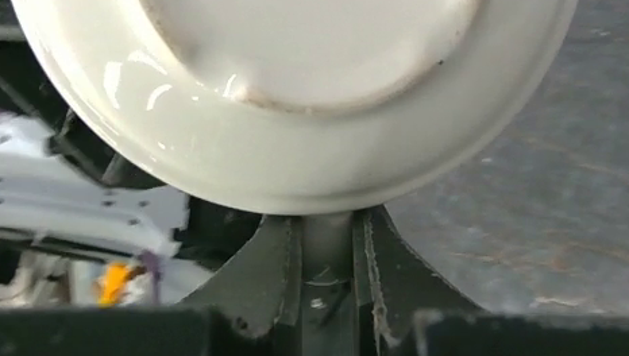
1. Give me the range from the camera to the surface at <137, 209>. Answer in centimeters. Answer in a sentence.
The surface at <137, 209> lies at roughly 51.7 cm from the camera.
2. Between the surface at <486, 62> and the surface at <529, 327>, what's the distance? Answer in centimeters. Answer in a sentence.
The segment joining the surface at <486, 62> and the surface at <529, 327> has a length of 7.8 cm.
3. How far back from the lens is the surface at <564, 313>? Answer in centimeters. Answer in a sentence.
The distance from the camera to the surface at <564, 313> is 39.2 cm.
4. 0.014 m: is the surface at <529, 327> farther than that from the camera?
Yep.
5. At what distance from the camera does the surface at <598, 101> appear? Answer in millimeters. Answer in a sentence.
The surface at <598, 101> appears at a camera distance of 409 mm.
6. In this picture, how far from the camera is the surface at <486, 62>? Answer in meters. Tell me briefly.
The surface at <486, 62> sits 0.104 m from the camera.
